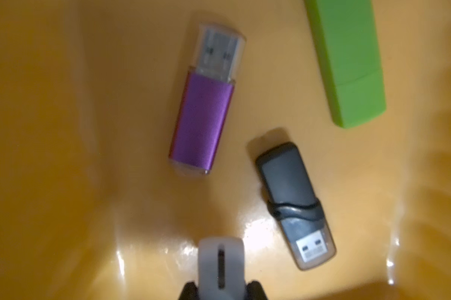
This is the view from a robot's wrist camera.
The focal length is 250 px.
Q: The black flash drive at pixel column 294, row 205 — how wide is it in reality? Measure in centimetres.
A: 2.0 cm
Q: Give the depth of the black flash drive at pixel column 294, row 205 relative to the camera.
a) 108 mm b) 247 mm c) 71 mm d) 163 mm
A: a
